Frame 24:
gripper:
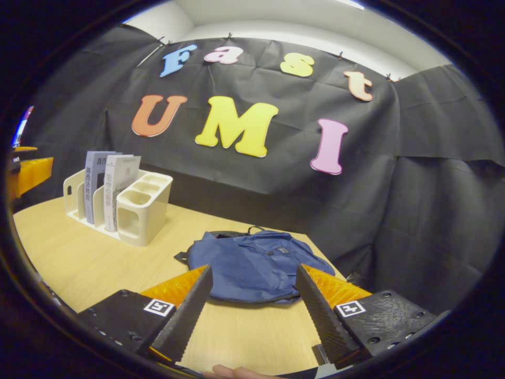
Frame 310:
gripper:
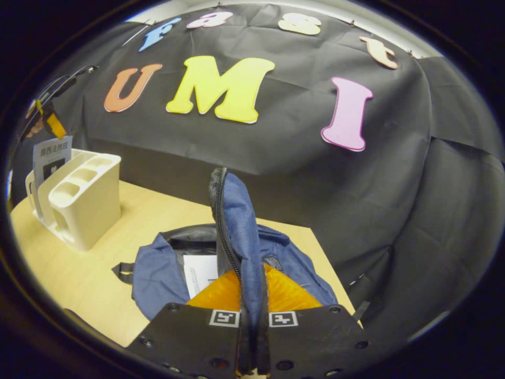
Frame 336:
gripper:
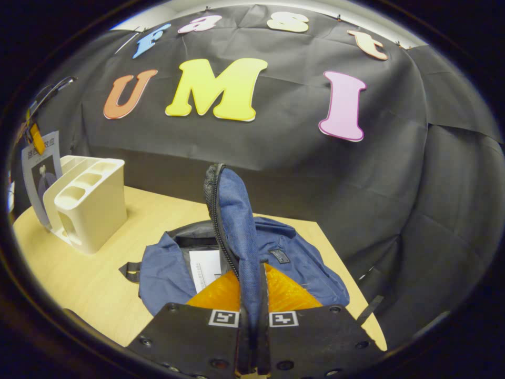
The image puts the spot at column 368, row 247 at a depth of 0.595m.
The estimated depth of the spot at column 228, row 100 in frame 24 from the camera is 0.771m.
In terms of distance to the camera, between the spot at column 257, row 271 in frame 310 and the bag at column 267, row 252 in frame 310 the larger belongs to the bag at column 267, row 252 in frame 310.
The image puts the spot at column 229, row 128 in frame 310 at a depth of 0.550m.
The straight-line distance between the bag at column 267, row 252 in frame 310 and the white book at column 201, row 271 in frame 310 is 0.153m.
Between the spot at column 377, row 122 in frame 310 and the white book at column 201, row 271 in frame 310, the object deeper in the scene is the spot at column 377, row 122 in frame 310.
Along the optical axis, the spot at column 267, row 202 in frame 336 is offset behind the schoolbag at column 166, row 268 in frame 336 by 0.376m.
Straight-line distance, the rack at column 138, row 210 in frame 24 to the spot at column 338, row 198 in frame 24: 0.831m.
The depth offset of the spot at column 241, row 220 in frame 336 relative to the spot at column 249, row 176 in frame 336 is -0.462m.
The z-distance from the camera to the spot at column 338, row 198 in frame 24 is 0.790m.
